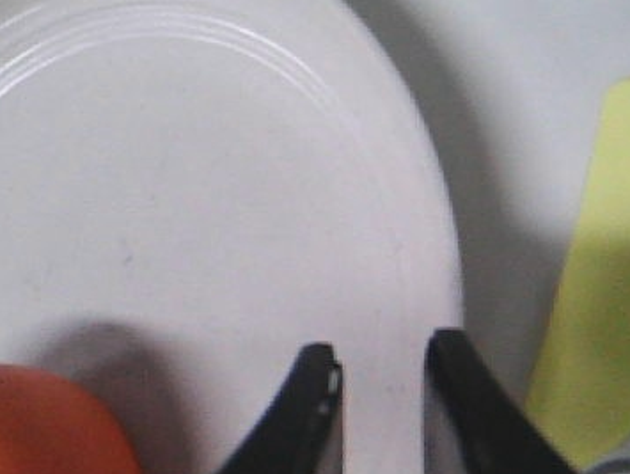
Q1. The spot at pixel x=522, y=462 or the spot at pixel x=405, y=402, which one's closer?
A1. the spot at pixel x=522, y=462

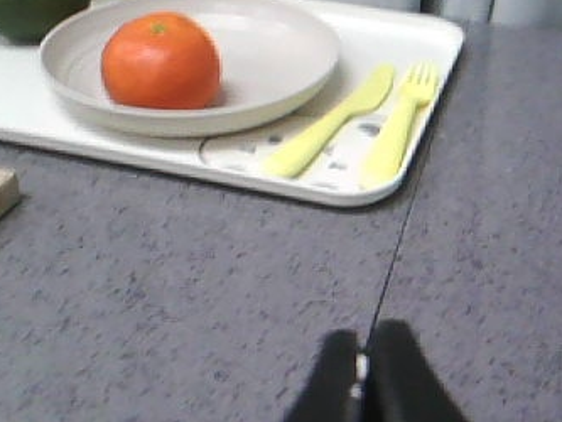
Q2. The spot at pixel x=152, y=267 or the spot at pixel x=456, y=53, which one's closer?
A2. the spot at pixel x=152, y=267

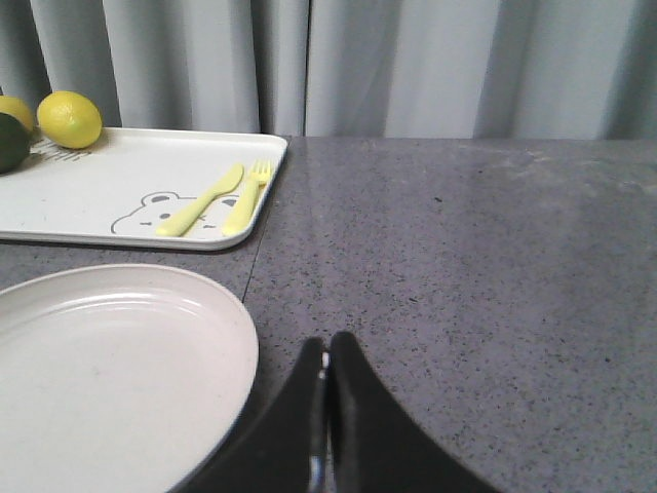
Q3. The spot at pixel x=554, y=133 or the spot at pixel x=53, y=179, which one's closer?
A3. the spot at pixel x=53, y=179

